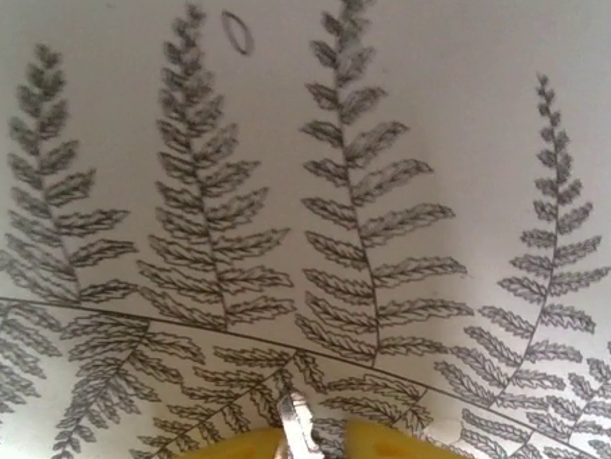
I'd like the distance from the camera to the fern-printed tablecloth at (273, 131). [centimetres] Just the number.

6.9

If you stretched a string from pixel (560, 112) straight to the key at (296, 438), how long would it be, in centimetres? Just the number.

6.6

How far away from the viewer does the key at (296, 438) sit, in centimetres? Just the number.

8.9

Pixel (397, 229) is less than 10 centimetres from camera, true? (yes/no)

yes

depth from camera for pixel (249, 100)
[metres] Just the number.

0.067

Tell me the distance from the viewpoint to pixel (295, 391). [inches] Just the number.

3.4

